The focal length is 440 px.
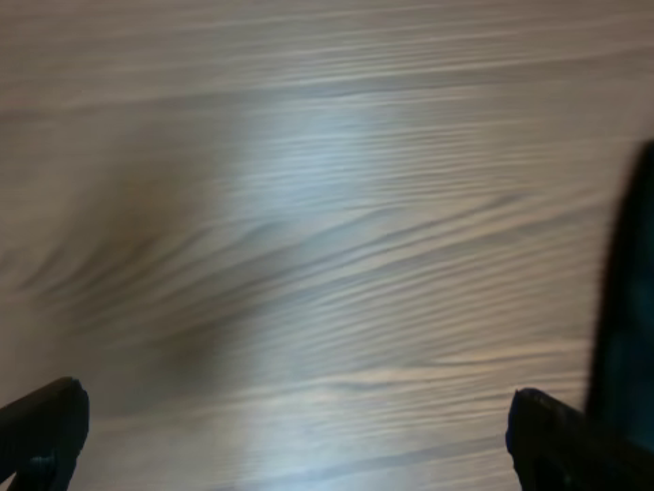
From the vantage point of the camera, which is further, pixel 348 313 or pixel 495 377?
pixel 495 377

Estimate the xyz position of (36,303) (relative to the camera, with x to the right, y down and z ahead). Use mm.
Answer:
(-196, 39, 286)

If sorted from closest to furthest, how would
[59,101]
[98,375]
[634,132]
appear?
[59,101], [98,375], [634,132]

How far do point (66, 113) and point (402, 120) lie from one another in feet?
0.753

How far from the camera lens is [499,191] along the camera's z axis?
0.345 metres

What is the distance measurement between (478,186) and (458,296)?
0.085m

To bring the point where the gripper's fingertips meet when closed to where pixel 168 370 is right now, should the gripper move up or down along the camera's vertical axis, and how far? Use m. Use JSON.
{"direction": "down", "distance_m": 0.055}

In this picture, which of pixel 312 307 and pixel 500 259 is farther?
pixel 500 259

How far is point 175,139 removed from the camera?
0.294 meters

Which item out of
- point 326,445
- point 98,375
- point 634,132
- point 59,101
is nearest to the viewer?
point 59,101

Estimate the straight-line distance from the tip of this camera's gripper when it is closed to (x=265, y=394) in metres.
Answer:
0.244

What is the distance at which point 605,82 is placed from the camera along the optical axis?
353mm

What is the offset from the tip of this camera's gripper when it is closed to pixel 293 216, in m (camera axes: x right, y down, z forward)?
(-0.018, -0.055, 0.220)

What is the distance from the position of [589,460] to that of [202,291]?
0.881ft

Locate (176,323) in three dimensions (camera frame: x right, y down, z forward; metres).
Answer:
(-0.106, 0.055, 0.306)

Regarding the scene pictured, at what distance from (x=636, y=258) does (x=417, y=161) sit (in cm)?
19.1

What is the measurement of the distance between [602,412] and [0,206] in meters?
0.481

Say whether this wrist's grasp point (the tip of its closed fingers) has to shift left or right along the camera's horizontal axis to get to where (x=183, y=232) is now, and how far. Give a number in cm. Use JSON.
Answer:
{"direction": "left", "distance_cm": 9.3}

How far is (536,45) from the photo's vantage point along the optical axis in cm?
33.9

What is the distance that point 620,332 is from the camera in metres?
0.363

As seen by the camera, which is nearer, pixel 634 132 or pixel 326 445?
pixel 326 445

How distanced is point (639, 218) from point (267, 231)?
0.295m

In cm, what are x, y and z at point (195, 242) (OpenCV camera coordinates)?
(-9.2, -0.2, 30.3)

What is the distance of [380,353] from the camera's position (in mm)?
339

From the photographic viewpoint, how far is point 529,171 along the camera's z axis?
34.8 centimetres

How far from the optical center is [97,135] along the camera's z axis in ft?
0.931

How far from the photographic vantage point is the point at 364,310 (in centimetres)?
33.3
